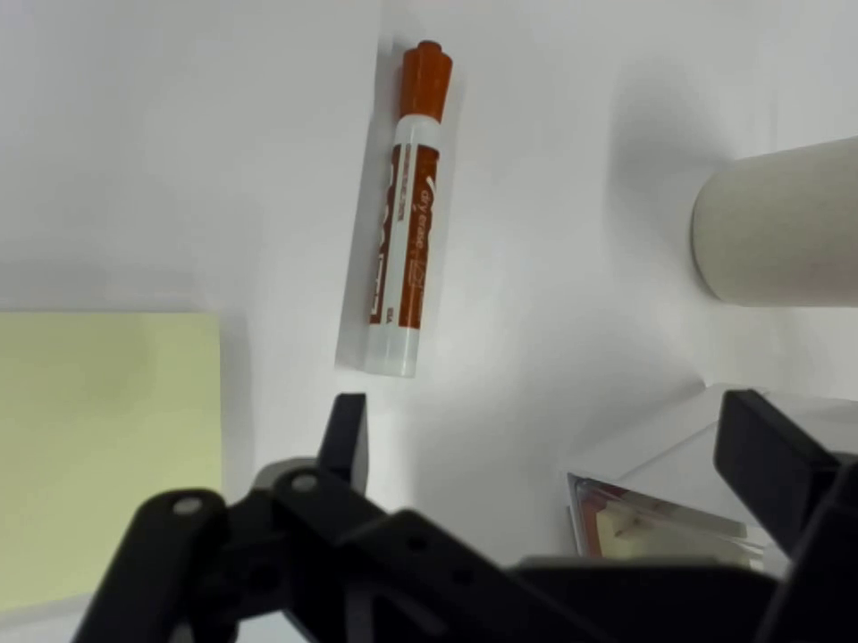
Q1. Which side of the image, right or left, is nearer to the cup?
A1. right

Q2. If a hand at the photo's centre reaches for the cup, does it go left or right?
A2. right

